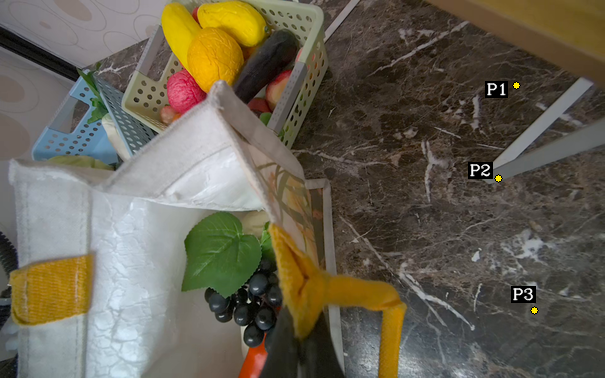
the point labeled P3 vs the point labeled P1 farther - the point labeled P1
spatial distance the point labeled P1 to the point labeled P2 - 11.2 cm
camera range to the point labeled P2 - 20.8 cm
